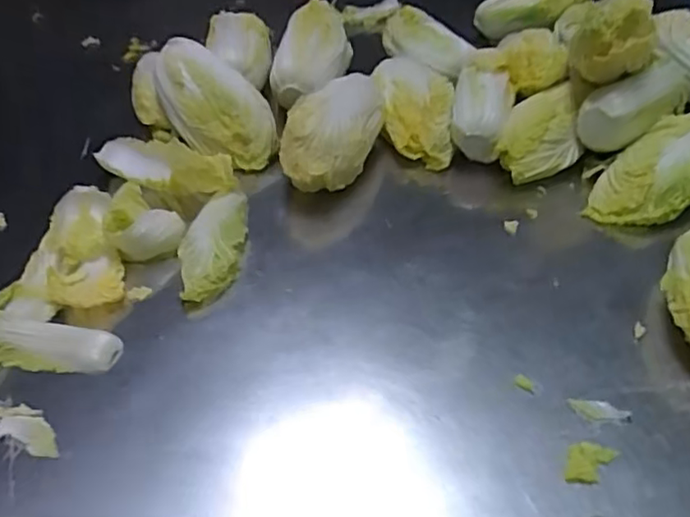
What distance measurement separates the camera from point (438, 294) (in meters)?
0.614

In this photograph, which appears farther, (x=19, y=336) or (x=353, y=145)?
(x=353, y=145)

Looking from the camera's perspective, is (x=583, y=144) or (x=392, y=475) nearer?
(x=392, y=475)

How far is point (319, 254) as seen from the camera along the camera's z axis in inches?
27.35

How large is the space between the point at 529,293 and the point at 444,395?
0.158 meters

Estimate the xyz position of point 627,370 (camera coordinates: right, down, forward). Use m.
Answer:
(0.257, 0.103, 0.569)

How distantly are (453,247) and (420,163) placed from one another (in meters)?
0.173

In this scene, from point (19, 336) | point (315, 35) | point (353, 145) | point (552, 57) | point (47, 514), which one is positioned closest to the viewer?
point (47, 514)

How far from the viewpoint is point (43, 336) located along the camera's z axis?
589 mm

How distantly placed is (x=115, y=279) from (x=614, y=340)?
507mm

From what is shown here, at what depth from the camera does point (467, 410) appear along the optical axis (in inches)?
20.82

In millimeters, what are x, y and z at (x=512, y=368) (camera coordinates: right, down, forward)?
(153, 102, 568)

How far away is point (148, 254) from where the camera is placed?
0.679 metres

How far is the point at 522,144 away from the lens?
0.743m

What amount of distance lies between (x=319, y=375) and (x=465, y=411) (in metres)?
0.131

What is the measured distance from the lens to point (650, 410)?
52.9 cm

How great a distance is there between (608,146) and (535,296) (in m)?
0.240

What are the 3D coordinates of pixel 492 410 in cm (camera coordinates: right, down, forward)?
(12.7, 13.2, 53.1)

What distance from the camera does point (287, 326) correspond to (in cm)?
60.4

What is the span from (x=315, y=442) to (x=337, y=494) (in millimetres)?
47

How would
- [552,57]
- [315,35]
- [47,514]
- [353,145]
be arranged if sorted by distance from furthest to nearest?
1. [315,35]
2. [552,57]
3. [353,145]
4. [47,514]

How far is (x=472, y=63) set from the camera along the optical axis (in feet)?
2.625

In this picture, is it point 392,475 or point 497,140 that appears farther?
point 497,140
